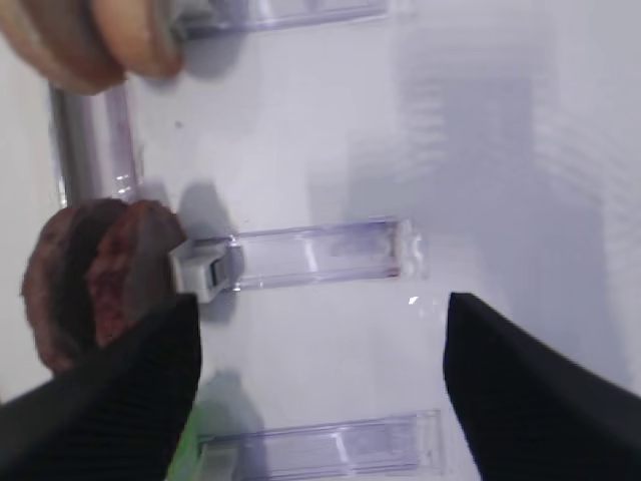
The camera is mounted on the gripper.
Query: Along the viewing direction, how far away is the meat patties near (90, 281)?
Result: 204 millimetres
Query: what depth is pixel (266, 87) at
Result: 278 millimetres
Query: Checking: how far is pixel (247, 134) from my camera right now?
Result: 282 millimetres
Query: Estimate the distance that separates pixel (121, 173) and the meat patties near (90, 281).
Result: 104 millimetres
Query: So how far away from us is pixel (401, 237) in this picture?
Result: 289 millimetres
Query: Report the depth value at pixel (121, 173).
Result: 291 millimetres
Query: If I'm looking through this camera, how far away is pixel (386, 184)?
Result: 284 millimetres
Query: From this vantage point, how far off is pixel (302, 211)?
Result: 289 millimetres
